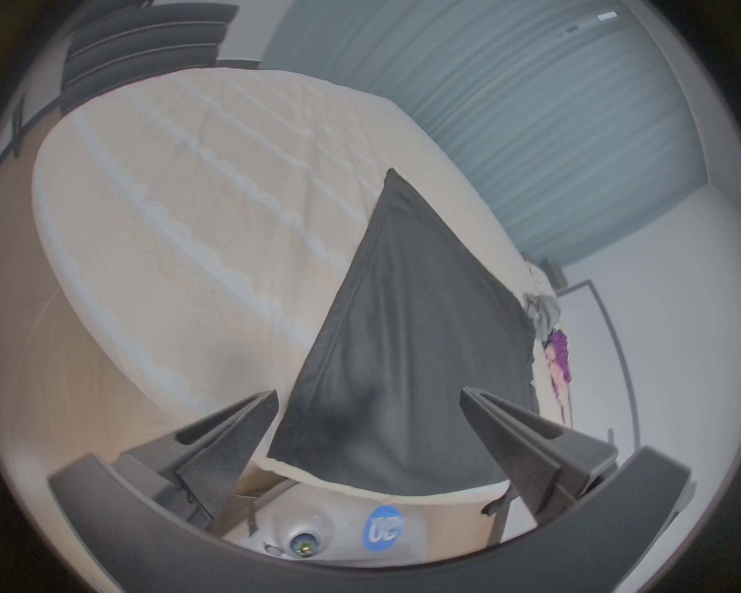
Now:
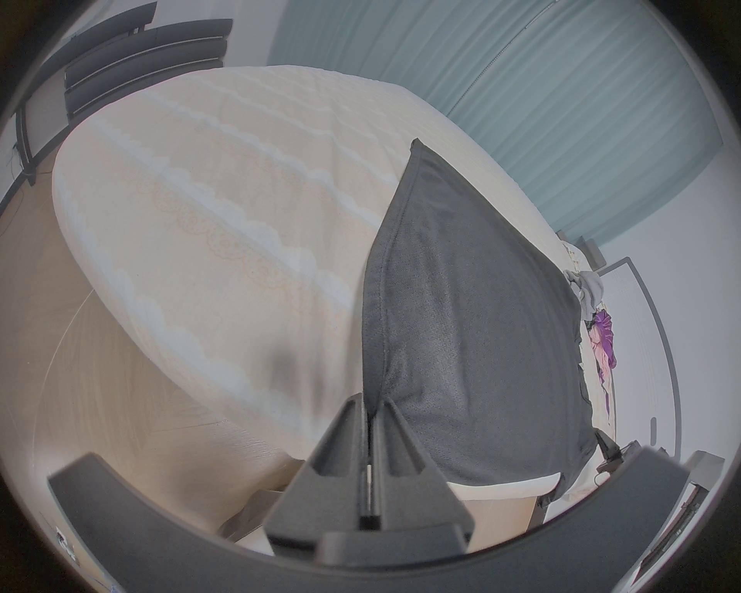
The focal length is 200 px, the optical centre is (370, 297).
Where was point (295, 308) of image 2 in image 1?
[265, 352]
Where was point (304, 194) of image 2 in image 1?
[276, 238]
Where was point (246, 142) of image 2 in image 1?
[223, 173]
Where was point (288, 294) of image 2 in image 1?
[259, 340]
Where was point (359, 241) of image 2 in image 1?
[323, 286]
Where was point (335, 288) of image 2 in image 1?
[300, 333]
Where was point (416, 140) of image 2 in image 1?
[391, 170]
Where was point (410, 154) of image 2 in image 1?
[383, 186]
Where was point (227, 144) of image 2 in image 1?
[205, 175]
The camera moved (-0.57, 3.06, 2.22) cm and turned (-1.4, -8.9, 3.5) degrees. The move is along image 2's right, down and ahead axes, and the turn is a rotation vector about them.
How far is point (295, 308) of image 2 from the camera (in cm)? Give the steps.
Same point in image 1: (265, 352)
Lens distortion: too large to triangulate
Depth ~ 10.7 cm
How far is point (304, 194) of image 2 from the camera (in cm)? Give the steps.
Same point in image 1: (276, 238)
Lens distortion: too large to triangulate
Depth ~ 13.9 cm
